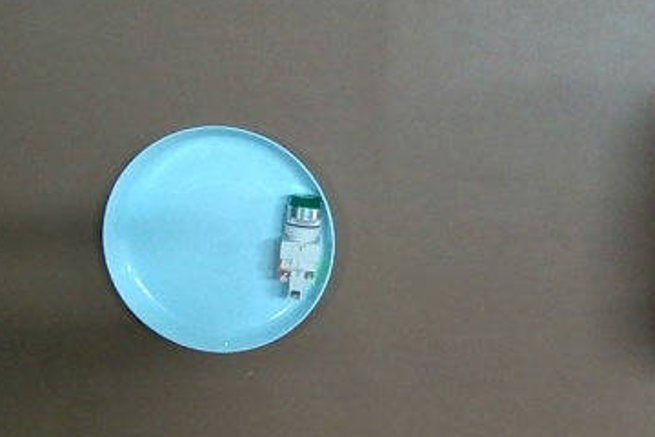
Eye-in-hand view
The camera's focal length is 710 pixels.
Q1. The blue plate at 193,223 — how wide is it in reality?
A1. 185 millimeters

